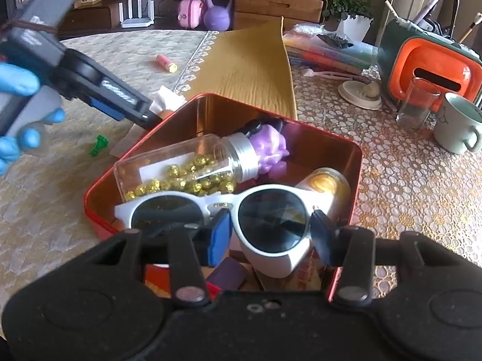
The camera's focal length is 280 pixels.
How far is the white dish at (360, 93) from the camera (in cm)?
49.9
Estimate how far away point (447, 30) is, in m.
0.43
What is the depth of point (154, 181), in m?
0.20
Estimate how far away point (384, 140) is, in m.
0.39
